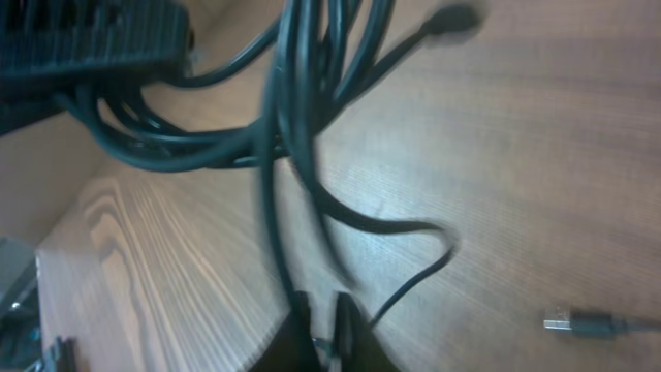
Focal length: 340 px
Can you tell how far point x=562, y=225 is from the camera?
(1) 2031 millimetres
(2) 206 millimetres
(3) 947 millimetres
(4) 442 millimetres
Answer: 2
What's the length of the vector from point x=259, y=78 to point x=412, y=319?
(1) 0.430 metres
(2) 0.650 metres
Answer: 1
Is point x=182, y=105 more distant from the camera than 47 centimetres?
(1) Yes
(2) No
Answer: 1
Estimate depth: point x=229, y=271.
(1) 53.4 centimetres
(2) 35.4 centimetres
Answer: 2
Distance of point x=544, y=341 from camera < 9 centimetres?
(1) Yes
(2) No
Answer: 2
